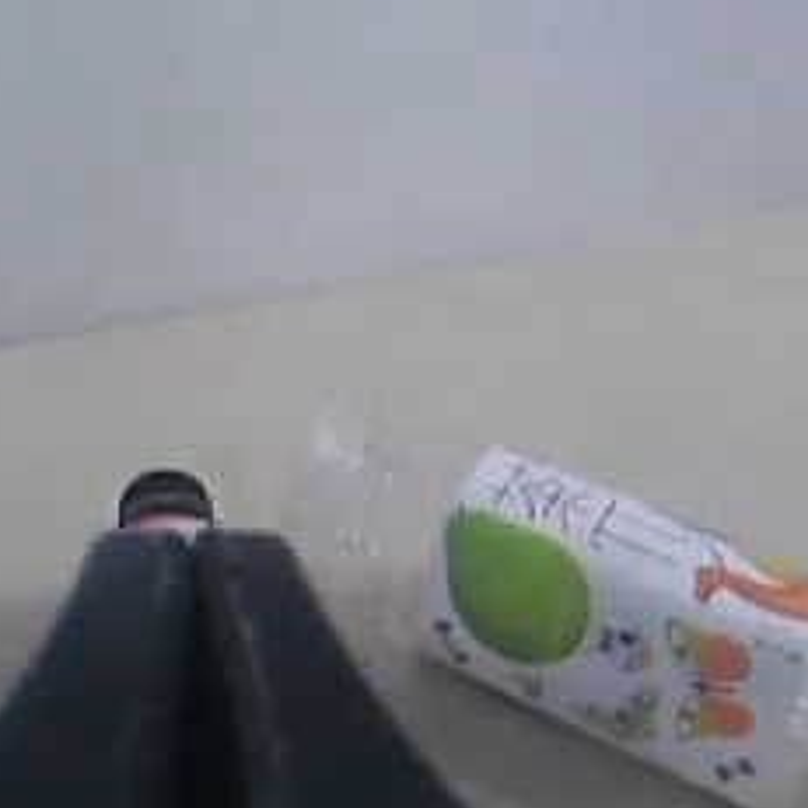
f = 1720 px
Operator: Need to know how long the white label at 589,606 is before moving on. Give it in cm. A rough figure will do. Say it as you would aloud.
Robot: Eleven centimetres.
Operator: Tell me how wide the white label at 589,606 is. Give it in cm. A rough figure will do. Say it as you would aloud.
Robot: Seven centimetres.
Operator: How far is the white label at 589,606 from me, looking through this camera in cm? A rough figure will do. Say it as you would aloud.
Robot: Fifty-one centimetres.
